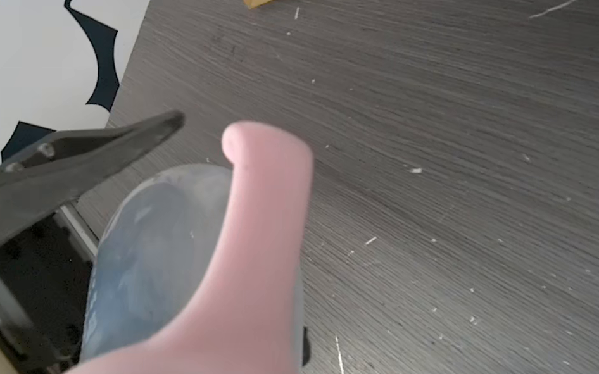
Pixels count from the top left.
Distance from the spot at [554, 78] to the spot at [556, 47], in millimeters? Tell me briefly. About 18 millimetres, straight-line.
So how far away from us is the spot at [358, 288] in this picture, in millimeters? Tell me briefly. Estimated at 352 millimetres.
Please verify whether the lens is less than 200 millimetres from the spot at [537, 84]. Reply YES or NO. NO
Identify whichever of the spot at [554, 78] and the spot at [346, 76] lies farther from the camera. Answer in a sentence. That's the spot at [346, 76].
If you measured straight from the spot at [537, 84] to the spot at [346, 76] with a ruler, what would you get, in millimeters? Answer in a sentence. That's roughly 128 millimetres.
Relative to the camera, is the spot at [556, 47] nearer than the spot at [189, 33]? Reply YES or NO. YES
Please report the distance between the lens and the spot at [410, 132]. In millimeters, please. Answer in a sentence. Its depth is about 346 millimetres.
